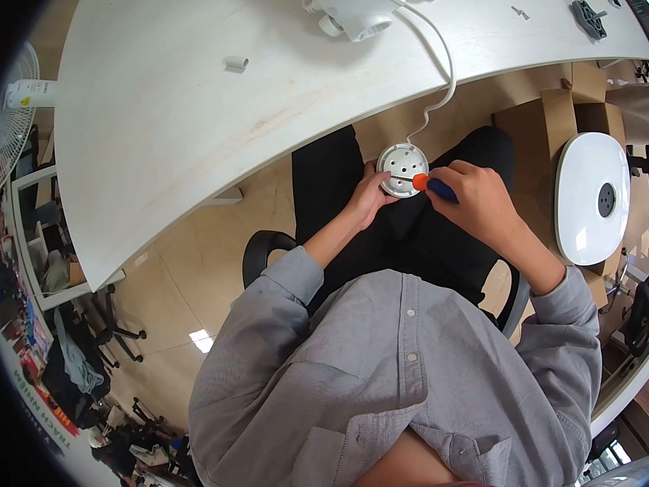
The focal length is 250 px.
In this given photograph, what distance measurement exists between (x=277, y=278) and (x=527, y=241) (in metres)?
0.37

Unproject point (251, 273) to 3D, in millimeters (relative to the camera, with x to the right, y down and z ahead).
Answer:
(-139, 57, 457)

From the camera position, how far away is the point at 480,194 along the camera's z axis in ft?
0.79

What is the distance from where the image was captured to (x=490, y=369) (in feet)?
0.70

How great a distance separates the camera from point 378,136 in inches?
33.80

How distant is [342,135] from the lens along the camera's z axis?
471 millimetres

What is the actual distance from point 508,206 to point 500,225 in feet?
0.09

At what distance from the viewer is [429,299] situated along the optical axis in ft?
1.16

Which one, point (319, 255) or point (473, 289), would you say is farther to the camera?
point (473, 289)

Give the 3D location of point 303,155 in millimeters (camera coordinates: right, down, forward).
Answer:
(-45, -174, 474)

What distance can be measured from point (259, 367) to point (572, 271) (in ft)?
1.46

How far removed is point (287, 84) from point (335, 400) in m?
0.30

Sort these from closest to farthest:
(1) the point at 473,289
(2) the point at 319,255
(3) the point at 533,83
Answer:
(2) the point at 319,255 → (1) the point at 473,289 → (3) the point at 533,83

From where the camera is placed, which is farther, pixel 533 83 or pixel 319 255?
pixel 533 83

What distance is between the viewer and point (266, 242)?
1.552 ft

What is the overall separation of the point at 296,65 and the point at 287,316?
32.9 centimetres

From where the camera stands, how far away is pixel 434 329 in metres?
0.31

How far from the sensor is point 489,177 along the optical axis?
0.24 meters

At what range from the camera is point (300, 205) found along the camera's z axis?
510 millimetres

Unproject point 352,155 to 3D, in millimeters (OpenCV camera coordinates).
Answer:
(56, -183, 497)

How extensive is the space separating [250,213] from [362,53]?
2.968ft

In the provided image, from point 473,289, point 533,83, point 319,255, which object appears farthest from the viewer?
point 533,83
